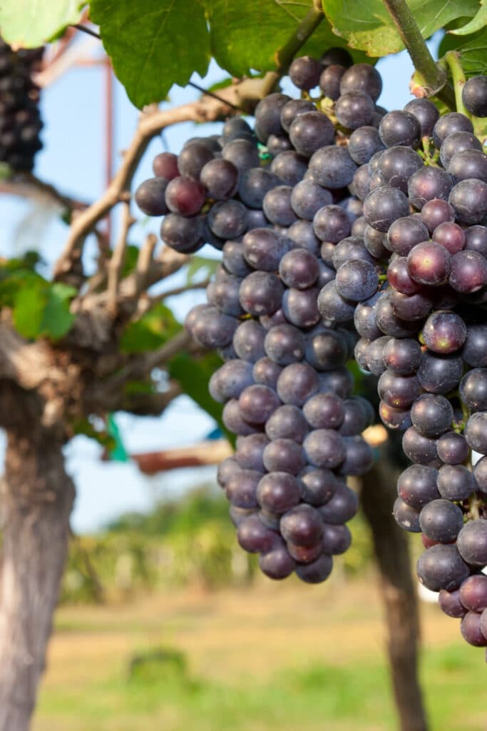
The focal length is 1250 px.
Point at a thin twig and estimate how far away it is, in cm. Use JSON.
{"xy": [118, 261], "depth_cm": 81.5}
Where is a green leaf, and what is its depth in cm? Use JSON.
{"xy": [199, 382], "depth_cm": 86.4}
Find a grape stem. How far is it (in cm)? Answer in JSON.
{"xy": [457, 79], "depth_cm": 50.7}
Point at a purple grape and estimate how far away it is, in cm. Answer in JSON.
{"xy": [442, 568], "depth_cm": 47.2}
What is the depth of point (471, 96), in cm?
49.1
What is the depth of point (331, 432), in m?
0.552
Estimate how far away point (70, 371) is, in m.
0.865
